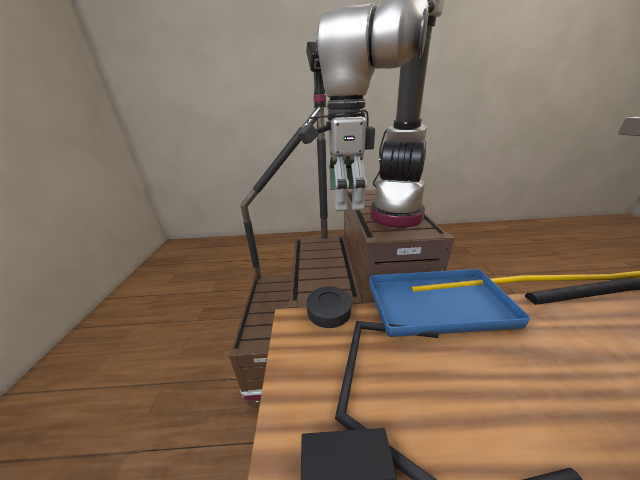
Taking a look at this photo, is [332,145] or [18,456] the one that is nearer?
[332,145]

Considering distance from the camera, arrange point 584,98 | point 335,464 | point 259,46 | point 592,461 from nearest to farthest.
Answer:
1. point 335,464
2. point 592,461
3. point 259,46
4. point 584,98

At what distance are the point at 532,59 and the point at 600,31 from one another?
0.518 metres

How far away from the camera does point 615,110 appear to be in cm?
222.8

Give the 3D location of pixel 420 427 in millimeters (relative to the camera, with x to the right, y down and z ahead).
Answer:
(173, 322, 416)

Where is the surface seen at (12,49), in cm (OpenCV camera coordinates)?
(-171.2, -106.1, 134.8)

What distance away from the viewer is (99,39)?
1.831 metres

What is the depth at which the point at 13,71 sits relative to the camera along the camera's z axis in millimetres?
1347

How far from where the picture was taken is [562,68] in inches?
80.76

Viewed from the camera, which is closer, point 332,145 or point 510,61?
point 332,145

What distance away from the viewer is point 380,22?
31.7 centimetres

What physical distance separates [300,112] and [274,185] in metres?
0.707

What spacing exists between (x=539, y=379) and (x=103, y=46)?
3054 millimetres

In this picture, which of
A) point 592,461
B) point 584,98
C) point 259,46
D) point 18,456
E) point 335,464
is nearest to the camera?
point 335,464

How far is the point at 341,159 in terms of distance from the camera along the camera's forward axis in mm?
412

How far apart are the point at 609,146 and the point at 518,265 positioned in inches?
67.27

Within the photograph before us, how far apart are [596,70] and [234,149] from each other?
10.559ft

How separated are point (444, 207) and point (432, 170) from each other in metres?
0.455

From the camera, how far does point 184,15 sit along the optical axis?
5.863 feet

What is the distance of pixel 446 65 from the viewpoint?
200.5cm

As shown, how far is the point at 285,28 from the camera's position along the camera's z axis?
184.7cm

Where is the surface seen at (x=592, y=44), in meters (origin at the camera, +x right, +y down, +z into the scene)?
(2.228, -1.598, 1.980)

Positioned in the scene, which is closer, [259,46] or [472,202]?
[259,46]
